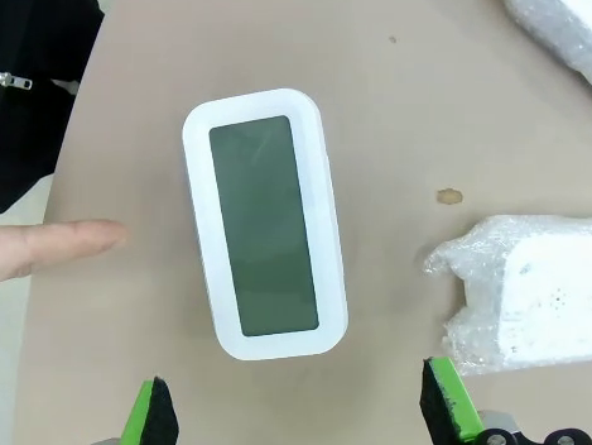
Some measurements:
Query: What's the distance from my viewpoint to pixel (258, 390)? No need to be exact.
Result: Around 28 centimetres
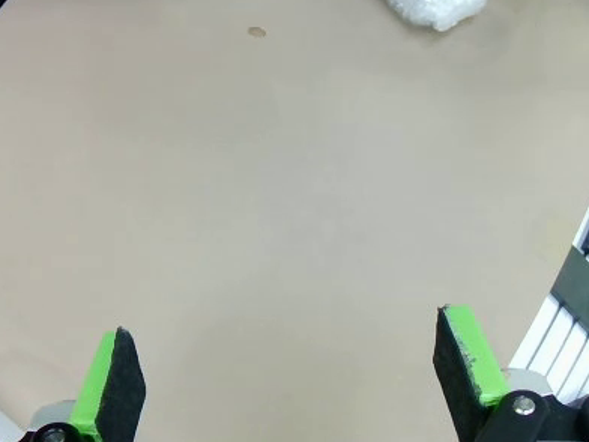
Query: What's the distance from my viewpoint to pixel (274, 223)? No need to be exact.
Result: Around 46 centimetres
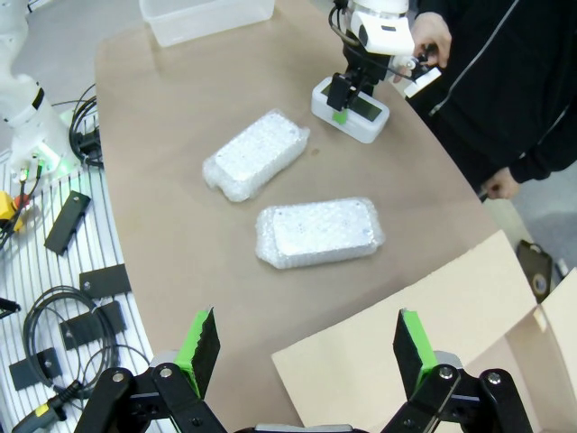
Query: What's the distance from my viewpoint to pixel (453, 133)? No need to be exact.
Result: Around 64 centimetres
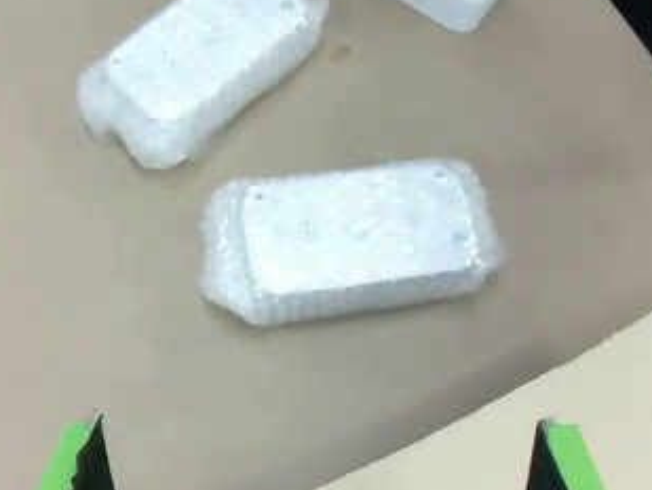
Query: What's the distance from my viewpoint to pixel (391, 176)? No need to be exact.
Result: Around 46 centimetres
